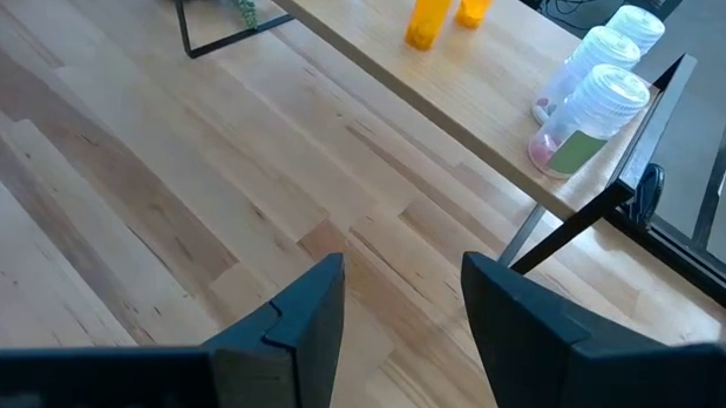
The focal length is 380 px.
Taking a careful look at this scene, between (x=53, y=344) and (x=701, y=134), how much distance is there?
306.0 cm

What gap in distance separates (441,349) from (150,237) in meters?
0.251

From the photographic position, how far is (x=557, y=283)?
37.0 centimetres

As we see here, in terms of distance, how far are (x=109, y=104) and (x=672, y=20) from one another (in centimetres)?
398.1

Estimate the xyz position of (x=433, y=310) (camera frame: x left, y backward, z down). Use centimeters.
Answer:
(-6.1, -32.6, 9.1)

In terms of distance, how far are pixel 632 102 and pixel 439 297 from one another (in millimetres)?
211

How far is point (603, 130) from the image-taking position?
19.5 cm

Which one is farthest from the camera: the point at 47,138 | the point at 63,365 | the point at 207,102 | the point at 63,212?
the point at 207,102

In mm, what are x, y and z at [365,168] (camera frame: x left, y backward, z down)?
(-3, -395, -37)

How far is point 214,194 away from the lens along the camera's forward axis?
340 millimetres

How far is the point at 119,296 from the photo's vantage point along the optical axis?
0.278m

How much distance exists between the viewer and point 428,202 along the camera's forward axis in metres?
0.389

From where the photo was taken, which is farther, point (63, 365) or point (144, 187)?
point (144, 187)

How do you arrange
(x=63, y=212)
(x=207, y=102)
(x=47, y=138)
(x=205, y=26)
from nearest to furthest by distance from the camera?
(x=63, y=212) < (x=47, y=138) < (x=207, y=102) < (x=205, y=26)

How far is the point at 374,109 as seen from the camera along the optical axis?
1.468 feet

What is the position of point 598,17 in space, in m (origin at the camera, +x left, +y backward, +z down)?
(-1.601, -2.501, -1.270)

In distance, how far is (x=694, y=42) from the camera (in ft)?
9.246

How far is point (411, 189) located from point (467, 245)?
8.0 cm

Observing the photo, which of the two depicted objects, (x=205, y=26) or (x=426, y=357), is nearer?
(x=426, y=357)

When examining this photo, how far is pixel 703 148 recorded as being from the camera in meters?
2.160

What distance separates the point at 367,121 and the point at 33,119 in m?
0.313

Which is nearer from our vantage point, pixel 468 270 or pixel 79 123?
pixel 468 270

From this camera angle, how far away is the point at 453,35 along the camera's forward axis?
294 mm
